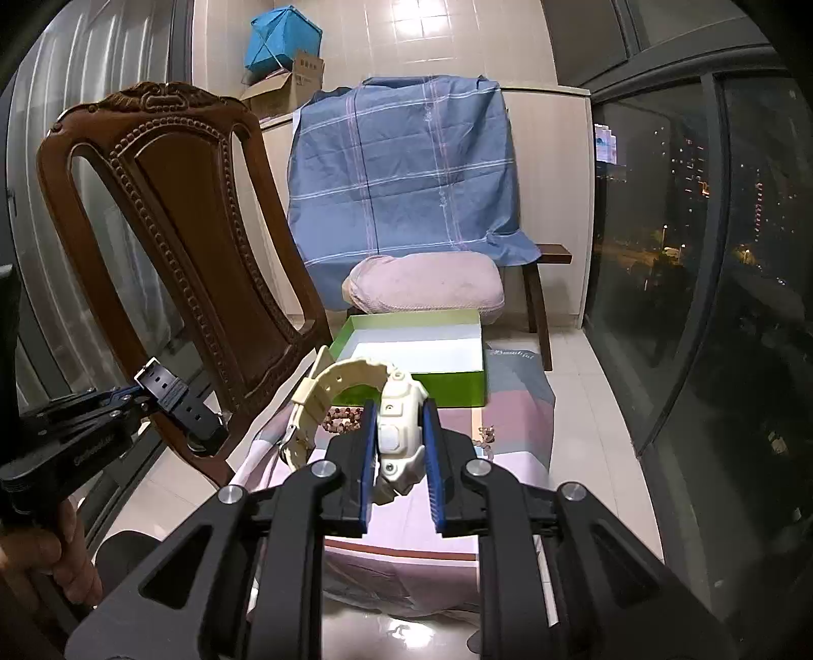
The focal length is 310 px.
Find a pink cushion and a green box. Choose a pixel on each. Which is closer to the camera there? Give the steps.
Pink cushion: pixel (425, 280), depth ≈ 76.6 cm
Green box: pixel (438, 347), depth ≈ 64.0 cm
Depths: 64.0 < 76.6
Answer: green box
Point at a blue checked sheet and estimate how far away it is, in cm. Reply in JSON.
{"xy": [399, 166], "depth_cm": 113.0}
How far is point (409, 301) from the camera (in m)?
0.689
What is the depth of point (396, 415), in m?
0.103
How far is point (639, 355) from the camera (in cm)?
83.6
